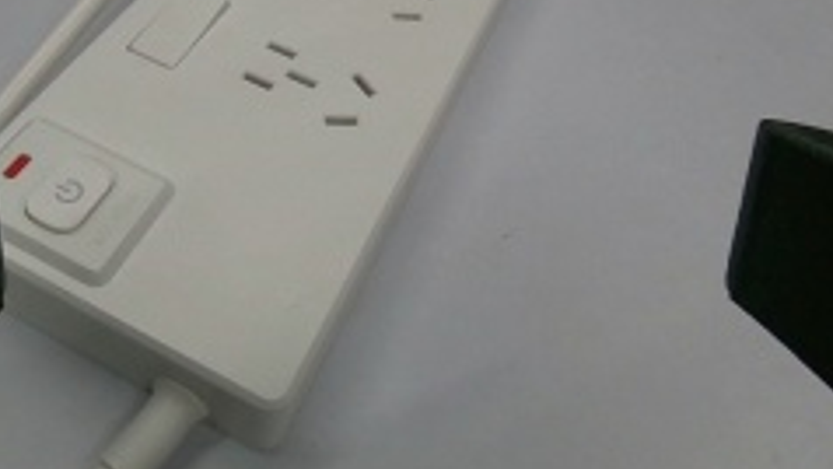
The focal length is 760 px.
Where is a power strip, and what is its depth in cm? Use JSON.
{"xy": [208, 155], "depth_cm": 17.5}
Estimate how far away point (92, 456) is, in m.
0.15
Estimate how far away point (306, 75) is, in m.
0.19
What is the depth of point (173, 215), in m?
0.16
